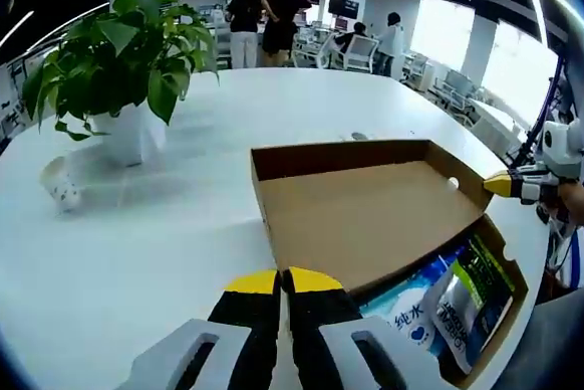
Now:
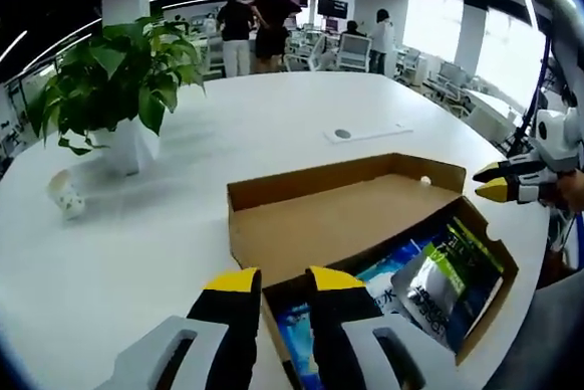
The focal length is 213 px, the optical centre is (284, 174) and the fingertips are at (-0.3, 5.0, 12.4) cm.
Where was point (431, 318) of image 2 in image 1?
[455, 334]
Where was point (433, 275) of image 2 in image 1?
[458, 293]
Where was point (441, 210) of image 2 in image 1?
[467, 228]
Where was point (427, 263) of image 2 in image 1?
[453, 281]
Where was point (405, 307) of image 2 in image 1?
[434, 323]
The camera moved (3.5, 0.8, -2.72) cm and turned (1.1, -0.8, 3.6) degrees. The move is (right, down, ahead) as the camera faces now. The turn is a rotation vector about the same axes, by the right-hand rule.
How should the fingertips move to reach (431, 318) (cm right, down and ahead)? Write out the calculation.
In image 1: (455, 334)
Lens distortion: too large to triangulate
Estimated depth ≈ 12.7 cm
Right of the camera ≈ 13.7 cm
Down from the camera ≈ 13.3 cm
From the fingertips = (right, down, depth) − fingertips = (13.7, 13.3, 12.7) − (-0.3, 5.0, 12.4) = (14.0, 8.3, 0.3) cm
If I closed now, would that point be between the fingertips? no
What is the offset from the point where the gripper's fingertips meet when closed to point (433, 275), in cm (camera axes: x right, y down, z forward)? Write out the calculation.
In image 1: (458, 293)
Lens distortion: too large to triangulate
Estimated depth ≈ 15.8 cm
Right of the camera ≈ 15.2 cm
Down from the camera ≈ 10.3 cm
From the fingertips = (right, down, depth) − fingertips = (15.2, 10.3, 15.8) − (-0.3, 5.0, 12.4) = (15.5, 5.3, 3.4) cm
If I closed now, would that point be between the fingertips? no
